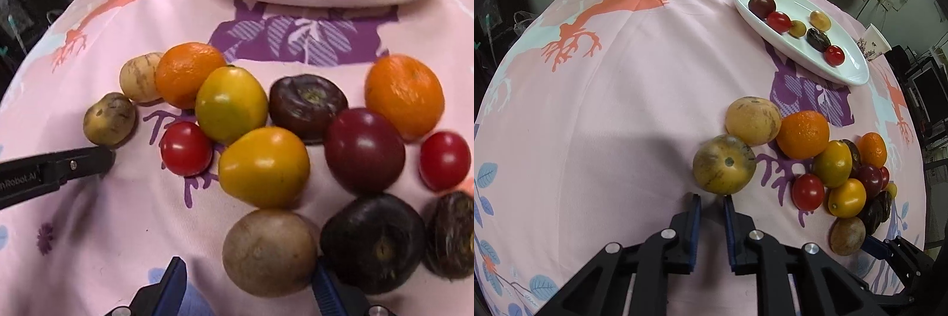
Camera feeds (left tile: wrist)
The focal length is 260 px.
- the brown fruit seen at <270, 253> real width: 4.0 cm.
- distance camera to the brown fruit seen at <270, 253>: 10.0 cm.
